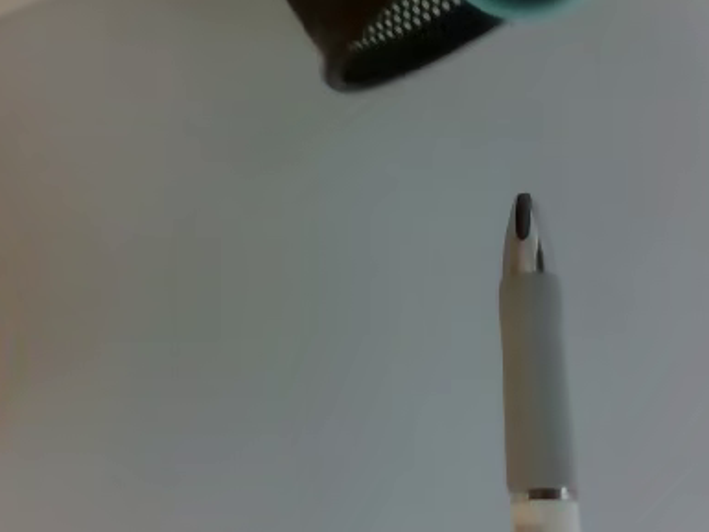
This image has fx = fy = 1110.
1. Of pixel 581,348 and pixel 4,197, which one is farther from the camera?
A) pixel 581,348
B) pixel 4,197
A)
2. What's the camera depth reading for pixel 435,0?
A) 8.1 centimeters
B) 24.5 centimeters
C) 42.7 centimeters
D) 14.1 centimeters
B)
3. Work out how far pixel 170,155 is from the camera's viewpoint.
A) 37.2 centimeters
B) 74.4 centimeters
A)
